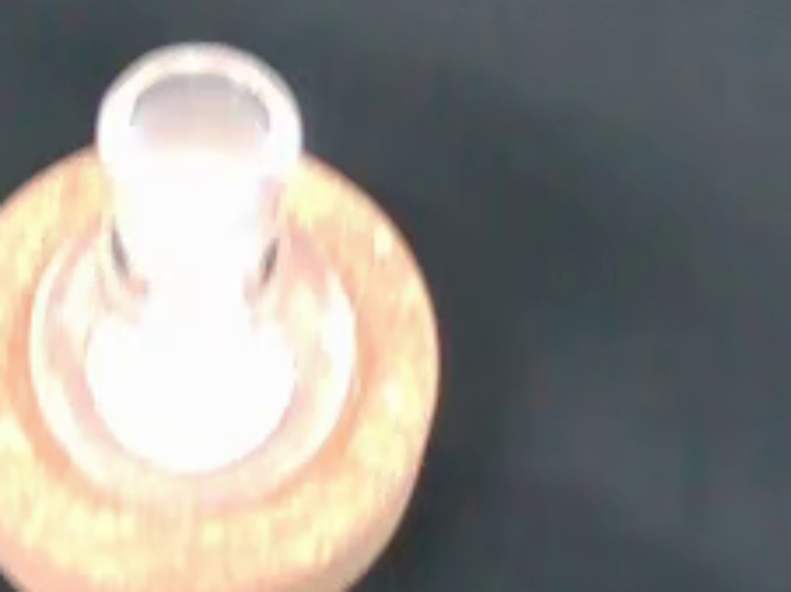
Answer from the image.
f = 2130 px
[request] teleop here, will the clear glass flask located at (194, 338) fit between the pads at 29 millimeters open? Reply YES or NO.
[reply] NO
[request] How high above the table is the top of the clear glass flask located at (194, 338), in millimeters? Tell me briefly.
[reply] It reaches 91 millimeters.
